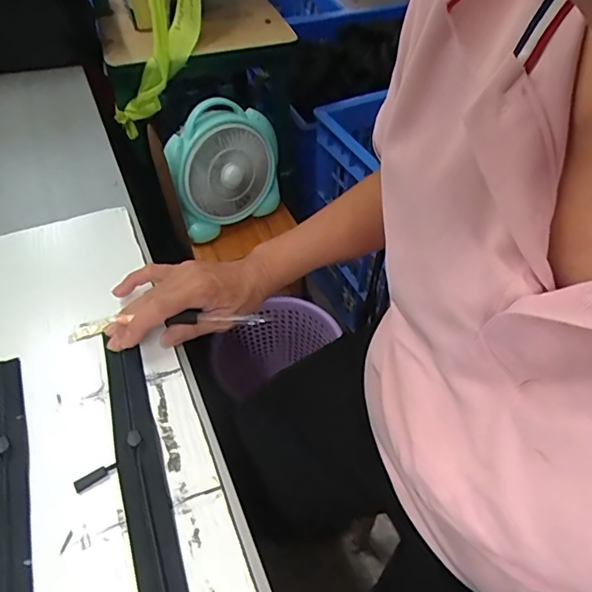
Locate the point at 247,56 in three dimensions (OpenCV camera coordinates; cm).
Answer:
(-9.1, -44.9, 94.2)

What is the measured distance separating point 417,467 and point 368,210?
0.859 ft

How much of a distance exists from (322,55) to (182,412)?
140.2cm

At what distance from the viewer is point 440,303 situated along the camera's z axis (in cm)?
28.8

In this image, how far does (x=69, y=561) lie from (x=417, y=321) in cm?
28.5

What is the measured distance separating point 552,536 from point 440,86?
23.2 centimetres

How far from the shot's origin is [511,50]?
0.200m

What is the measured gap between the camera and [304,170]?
1148mm

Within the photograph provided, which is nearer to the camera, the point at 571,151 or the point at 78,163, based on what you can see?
the point at 571,151

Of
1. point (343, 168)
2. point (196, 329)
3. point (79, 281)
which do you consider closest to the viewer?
point (196, 329)

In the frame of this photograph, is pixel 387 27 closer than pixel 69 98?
No

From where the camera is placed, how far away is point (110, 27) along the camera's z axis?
2.967ft

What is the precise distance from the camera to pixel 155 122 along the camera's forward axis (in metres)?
0.899

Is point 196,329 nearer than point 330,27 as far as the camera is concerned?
Yes

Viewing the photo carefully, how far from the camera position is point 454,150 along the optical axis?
0.254 m

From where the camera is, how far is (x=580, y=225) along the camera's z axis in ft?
0.681

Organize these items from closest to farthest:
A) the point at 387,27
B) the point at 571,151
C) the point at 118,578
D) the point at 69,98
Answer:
the point at 571,151 → the point at 118,578 → the point at 69,98 → the point at 387,27

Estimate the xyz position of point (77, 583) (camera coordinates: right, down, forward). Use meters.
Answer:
(-0.146, 0.192, 0.336)

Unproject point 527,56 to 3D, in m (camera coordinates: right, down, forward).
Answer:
(0.091, -0.094, 0.198)

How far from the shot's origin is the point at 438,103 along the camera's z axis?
10.35 inches

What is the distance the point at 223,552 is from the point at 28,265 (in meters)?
0.421

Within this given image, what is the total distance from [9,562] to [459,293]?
1.121ft

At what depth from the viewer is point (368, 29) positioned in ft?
5.144
